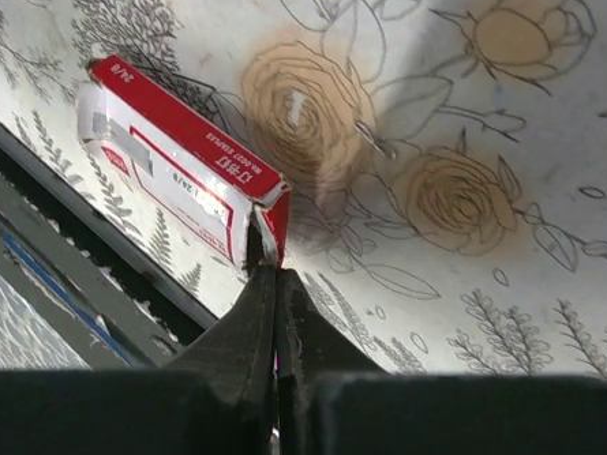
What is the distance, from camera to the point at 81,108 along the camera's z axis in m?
0.154

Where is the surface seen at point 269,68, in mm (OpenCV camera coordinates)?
(-8, -39, 129)

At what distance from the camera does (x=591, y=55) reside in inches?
3.47

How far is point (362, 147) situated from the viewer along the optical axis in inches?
4.96

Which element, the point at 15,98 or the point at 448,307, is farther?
the point at 15,98

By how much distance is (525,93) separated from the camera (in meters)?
0.098

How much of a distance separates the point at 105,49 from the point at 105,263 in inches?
4.86

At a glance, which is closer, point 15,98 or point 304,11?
point 304,11

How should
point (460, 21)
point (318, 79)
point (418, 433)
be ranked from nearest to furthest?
point (418, 433)
point (460, 21)
point (318, 79)

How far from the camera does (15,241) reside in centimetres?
31.4

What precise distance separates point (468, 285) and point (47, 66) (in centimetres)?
16.4

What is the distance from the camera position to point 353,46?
4.44 inches

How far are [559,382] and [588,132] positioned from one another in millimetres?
75

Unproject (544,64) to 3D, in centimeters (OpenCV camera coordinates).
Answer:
(4.2, -2.8, 9.3)

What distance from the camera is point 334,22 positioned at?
112 mm

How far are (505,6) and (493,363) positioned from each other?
8.7 cm

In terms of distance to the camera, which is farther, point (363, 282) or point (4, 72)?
point (4, 72)

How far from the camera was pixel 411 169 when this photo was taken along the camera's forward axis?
0.398ft

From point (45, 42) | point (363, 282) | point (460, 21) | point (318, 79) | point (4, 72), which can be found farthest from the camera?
point (4, 72)

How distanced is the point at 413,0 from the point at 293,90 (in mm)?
38

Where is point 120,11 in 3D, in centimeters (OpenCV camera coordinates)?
(-5.3, -6.3, 15.0)

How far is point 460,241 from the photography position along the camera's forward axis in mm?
124
